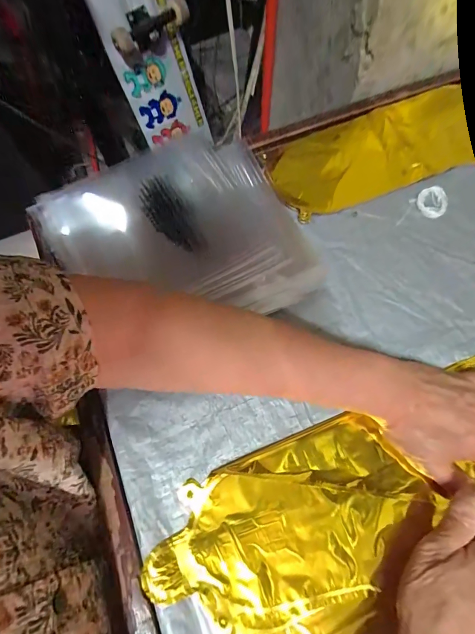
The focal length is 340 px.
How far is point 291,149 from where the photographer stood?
457 millimetres

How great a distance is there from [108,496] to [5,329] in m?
0.18

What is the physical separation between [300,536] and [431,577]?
0.315 feet

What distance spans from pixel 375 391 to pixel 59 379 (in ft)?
0.78

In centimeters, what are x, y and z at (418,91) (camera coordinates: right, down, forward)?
(26.5, -33.0, 49.6)

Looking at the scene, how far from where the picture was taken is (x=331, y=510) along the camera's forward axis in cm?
29.3

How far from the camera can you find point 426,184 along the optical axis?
42.7 cm

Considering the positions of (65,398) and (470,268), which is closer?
(65,398)

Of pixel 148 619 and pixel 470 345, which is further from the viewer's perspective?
pixel 470 345

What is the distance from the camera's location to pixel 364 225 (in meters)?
0.41

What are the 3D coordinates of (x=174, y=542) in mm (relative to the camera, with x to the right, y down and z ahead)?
(-52, 185, 278)

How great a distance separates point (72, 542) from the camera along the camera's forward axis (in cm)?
27.0

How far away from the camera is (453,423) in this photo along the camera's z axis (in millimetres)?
286

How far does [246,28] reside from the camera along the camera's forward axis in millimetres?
1266

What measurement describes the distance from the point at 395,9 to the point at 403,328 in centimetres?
39.0

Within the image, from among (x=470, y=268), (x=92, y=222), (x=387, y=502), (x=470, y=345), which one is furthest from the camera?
(x=92, y=222)

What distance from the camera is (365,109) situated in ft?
1.56

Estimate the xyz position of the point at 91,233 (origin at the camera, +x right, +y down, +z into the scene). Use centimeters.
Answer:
(-19.6, -11.2, 45.3)

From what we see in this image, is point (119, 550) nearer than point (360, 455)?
Yes

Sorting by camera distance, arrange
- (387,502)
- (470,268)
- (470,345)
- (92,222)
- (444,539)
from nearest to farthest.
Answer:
(444,539) < (387,502) < (470,345) < (470,268) < (92,222)

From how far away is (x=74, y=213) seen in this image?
1.402ft

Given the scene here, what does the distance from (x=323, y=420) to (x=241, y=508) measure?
0.11 meters

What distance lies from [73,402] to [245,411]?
0.15 metres
